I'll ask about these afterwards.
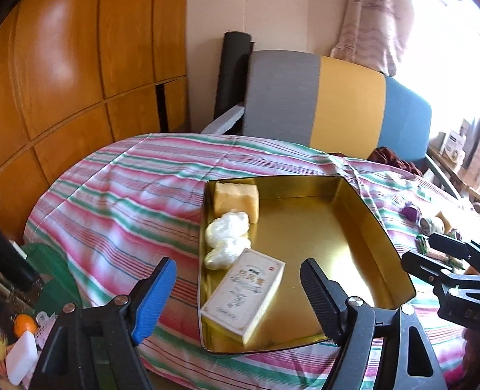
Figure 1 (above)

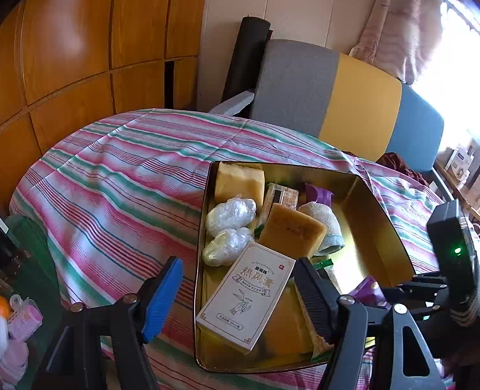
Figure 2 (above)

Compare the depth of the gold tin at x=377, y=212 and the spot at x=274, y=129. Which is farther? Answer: spot at x=274, y=129
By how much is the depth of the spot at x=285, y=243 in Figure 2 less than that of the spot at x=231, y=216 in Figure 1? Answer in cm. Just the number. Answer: 7.9
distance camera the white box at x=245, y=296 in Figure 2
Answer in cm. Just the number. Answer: 14.8
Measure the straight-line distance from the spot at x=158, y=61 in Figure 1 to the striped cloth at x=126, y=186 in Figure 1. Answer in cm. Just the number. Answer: 90.7
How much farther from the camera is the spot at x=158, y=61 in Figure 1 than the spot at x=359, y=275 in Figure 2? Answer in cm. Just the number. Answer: 64.6
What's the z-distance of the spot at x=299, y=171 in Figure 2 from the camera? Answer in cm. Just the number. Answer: 32.3
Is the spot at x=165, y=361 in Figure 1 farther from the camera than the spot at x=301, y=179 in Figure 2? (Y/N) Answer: N
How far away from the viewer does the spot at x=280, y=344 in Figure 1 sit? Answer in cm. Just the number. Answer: 17.8
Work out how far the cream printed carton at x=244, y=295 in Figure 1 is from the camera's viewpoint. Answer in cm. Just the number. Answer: 18.1
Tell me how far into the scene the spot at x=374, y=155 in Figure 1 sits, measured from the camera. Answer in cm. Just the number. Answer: 68.0
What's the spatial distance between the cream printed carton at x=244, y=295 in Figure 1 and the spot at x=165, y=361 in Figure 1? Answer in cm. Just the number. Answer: 13.2
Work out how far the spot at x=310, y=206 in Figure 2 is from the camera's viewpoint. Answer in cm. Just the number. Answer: 26.3
